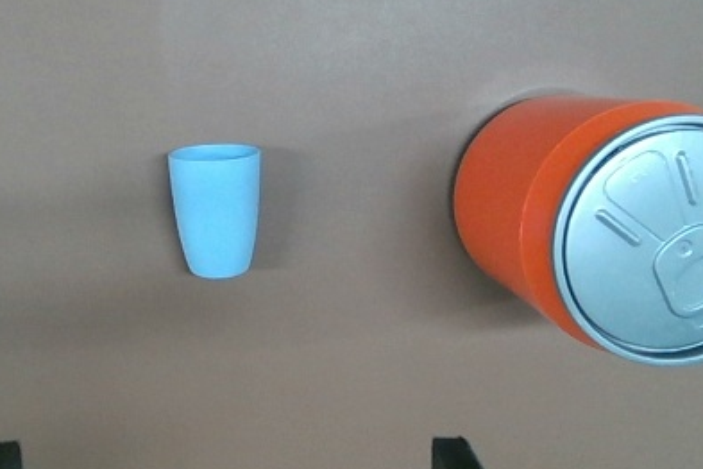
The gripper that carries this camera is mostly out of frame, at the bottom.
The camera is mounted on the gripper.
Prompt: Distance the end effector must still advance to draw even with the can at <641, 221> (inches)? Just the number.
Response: 10.8

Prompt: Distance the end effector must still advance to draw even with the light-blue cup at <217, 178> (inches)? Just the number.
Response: 15.8

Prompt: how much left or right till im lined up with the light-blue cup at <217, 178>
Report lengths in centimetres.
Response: left 3.2

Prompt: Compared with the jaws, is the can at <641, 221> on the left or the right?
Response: right

